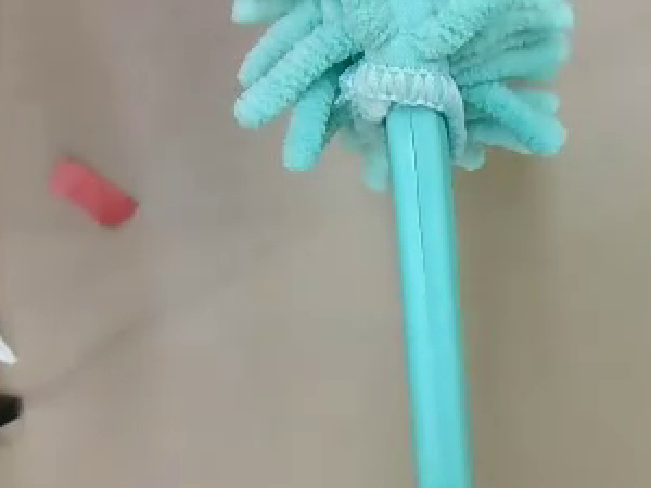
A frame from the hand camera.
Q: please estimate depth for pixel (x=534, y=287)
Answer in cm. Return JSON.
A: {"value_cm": 36.1}
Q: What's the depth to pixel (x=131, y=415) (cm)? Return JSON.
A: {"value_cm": 39.7}
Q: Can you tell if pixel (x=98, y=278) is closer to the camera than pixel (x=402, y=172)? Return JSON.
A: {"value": false}
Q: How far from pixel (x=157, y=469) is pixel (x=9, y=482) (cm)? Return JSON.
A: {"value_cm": 9.6}
